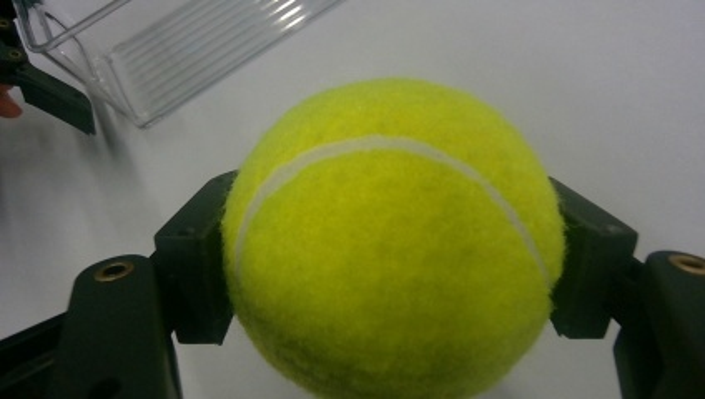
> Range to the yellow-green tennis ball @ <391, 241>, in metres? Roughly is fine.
It's 0.06 metres away.
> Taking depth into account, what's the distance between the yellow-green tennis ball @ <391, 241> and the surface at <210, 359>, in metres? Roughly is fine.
My estimate is 0.15 metres.
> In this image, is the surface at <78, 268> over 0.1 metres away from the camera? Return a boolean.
true
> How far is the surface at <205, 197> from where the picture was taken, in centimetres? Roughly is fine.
Roughly 9 centimetres from the viewpoint.
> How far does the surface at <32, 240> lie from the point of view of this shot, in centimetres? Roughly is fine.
The surface at <32, 240> sits about 23 centimetres away.
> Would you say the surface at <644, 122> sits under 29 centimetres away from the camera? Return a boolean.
true
